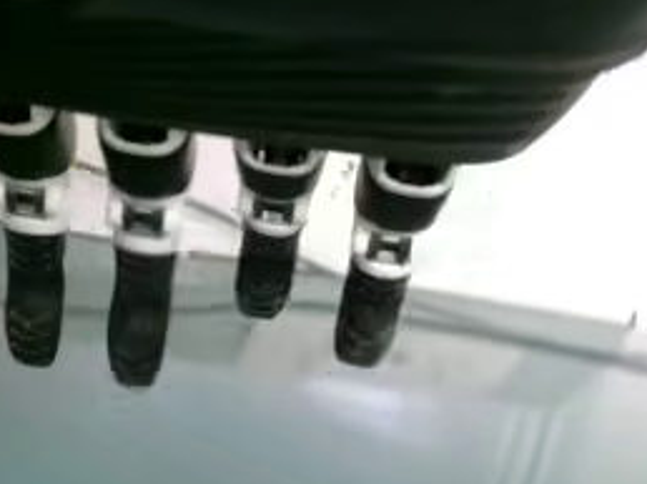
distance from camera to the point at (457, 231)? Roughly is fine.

80 centimetres.

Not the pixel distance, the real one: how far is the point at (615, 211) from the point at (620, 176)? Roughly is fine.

3 centimetres.

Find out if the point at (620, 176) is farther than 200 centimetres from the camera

No.

